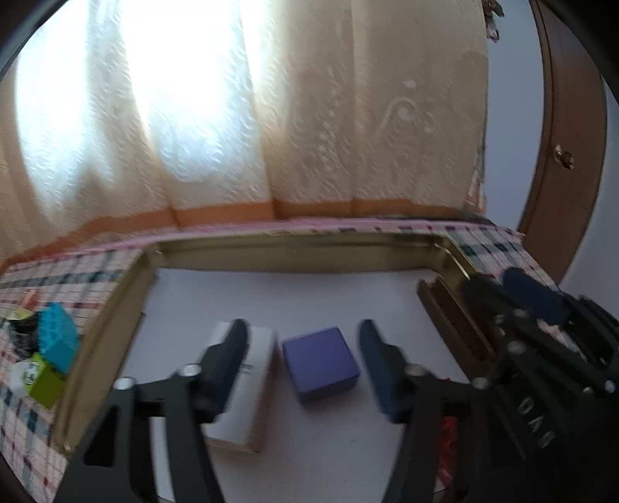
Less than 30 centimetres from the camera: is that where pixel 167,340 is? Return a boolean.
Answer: True
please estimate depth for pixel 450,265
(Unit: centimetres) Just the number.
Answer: 19.1
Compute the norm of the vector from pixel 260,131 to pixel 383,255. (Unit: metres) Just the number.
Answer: 0.193
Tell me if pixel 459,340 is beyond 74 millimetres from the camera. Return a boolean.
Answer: True
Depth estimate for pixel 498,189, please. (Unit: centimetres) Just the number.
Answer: 36.6
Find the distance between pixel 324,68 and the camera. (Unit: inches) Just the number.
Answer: 7.5
